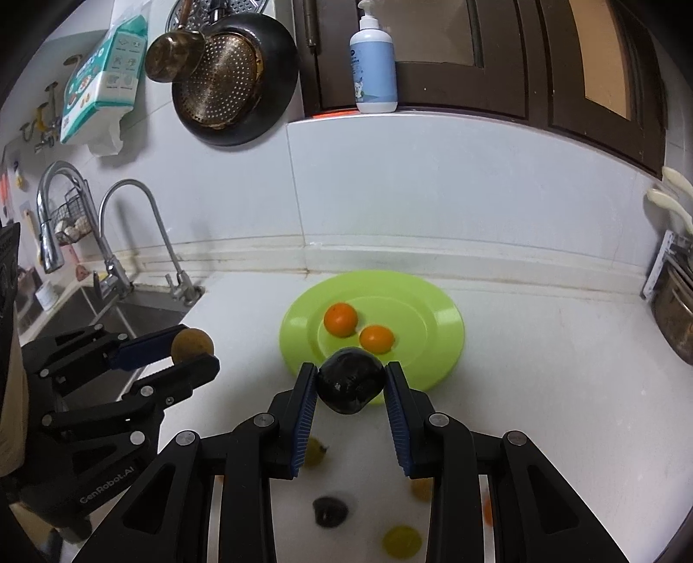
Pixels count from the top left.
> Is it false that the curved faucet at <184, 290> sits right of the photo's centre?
yes
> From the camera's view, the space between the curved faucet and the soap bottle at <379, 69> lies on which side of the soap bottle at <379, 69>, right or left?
left
